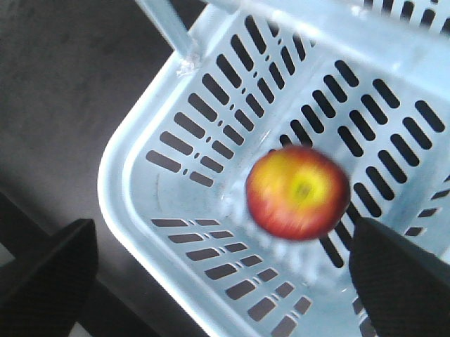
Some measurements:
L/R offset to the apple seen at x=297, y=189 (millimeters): right by 56
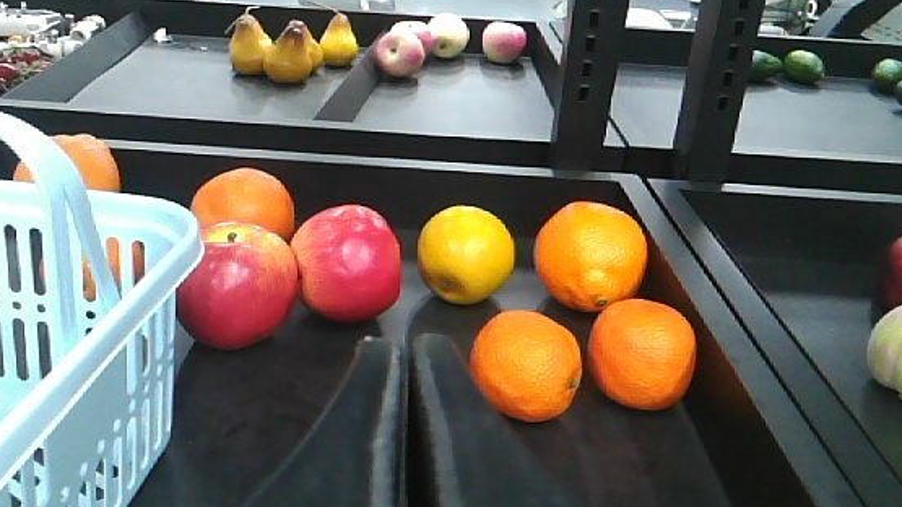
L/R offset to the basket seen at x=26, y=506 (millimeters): left by 143
